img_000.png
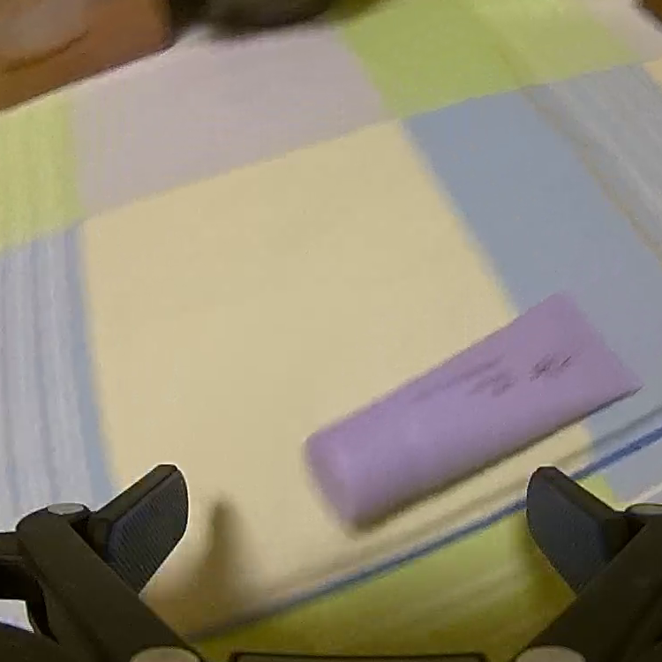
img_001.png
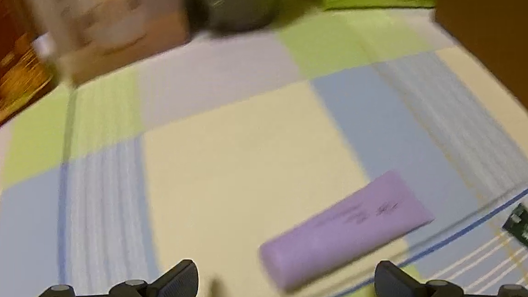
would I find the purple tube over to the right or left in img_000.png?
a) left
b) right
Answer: b
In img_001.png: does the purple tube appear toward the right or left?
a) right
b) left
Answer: a
